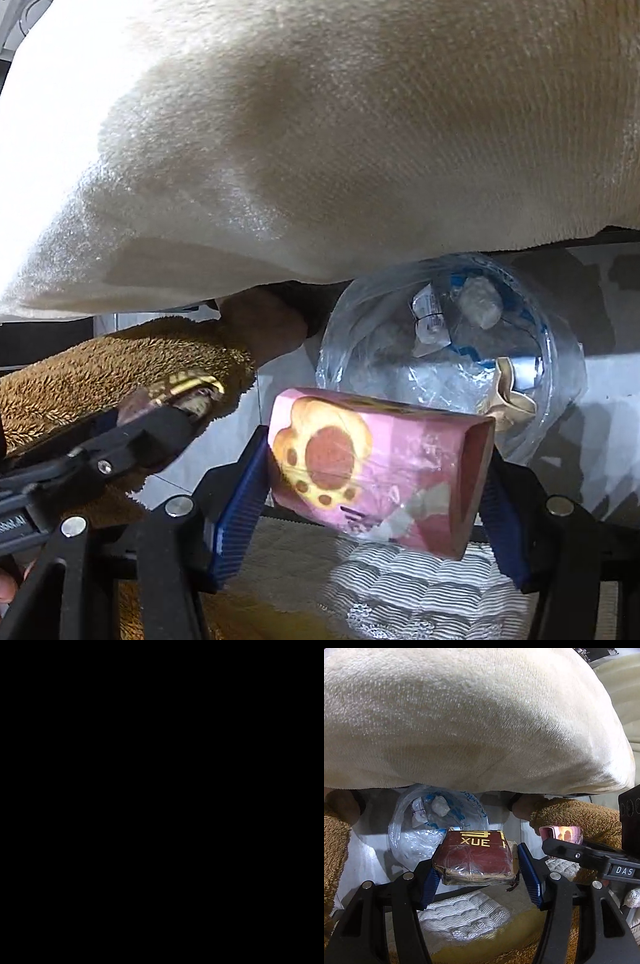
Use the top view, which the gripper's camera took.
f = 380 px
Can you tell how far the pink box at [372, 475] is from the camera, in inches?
It's roughly 3.3in from the lens.
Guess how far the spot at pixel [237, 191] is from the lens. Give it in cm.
Its depth is about 11.3cm.
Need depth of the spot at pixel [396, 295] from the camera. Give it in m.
The camera is 0.449m from the spot at pixel [396, 295].
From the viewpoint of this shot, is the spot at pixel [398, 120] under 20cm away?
yes
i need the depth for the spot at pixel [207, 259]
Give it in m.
The spot at pixel [207, 259] sits about 0.182m away.
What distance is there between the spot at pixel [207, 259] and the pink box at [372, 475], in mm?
It comes to 137mm.
